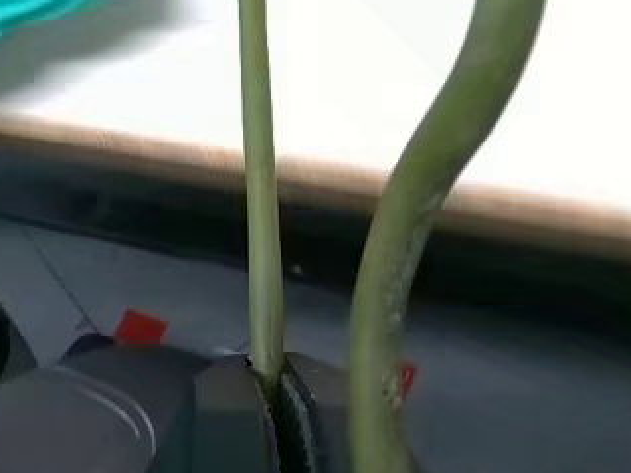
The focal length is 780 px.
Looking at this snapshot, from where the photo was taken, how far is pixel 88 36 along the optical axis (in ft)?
0.598

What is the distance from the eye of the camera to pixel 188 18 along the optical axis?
0.589ft

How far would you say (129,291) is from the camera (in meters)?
0.833

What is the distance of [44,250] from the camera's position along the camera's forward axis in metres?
0.847

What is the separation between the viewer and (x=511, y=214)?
0.570 feet

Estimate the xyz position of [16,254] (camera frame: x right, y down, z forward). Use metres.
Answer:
(-0.337, 0.018, 0.847)

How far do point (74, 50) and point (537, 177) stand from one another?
0.352 ft

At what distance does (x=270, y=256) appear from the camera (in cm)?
9.6

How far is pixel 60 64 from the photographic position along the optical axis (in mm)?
182

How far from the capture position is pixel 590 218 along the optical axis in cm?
17.0

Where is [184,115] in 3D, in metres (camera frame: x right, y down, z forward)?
(-0.030, -0.027, 0.177)

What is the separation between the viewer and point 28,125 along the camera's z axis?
181mm

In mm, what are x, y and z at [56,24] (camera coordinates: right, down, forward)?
(-62, -51, 185)

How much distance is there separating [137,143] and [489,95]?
12.9cm
